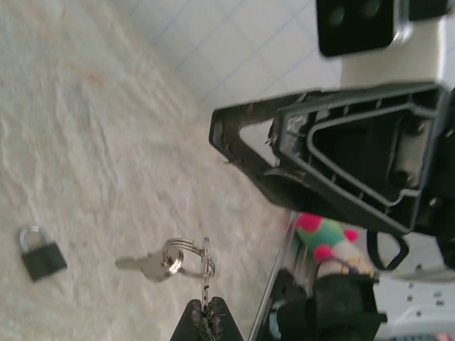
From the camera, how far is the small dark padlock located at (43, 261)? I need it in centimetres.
It's 29.9 cm away.
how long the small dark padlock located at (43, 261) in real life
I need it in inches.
My estimate is 2.1 in.
